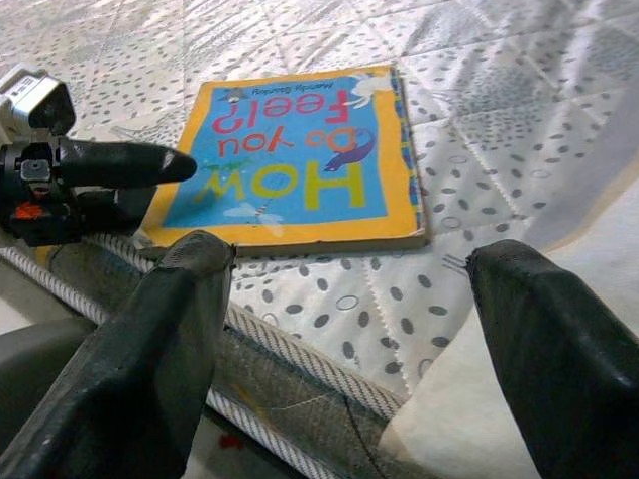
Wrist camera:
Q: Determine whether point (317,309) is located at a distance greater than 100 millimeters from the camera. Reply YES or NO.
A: YES
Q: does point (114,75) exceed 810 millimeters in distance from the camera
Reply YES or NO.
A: NO
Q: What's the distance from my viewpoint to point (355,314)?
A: 209 millimeters
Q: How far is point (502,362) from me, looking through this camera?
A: 86 millimeters
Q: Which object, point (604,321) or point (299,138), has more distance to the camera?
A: Point (299,138)
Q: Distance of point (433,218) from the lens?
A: 245 millimeters
